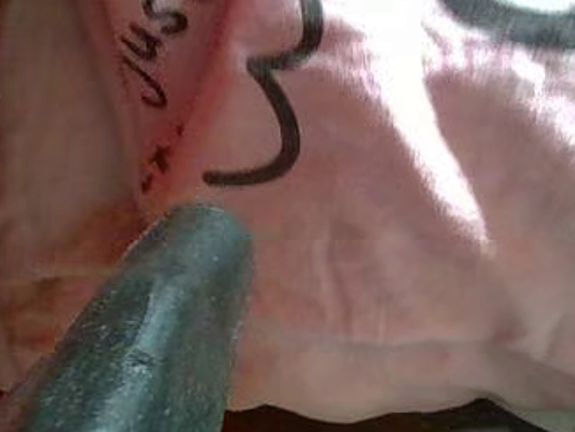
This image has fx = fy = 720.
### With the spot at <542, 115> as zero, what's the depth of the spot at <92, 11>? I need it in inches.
I'd say 2.2 inches.

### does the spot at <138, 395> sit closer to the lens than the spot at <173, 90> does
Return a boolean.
true

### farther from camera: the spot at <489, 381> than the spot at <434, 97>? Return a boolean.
true

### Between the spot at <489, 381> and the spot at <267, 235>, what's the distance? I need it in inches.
2.9 inches

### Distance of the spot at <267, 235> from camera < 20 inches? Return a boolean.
true

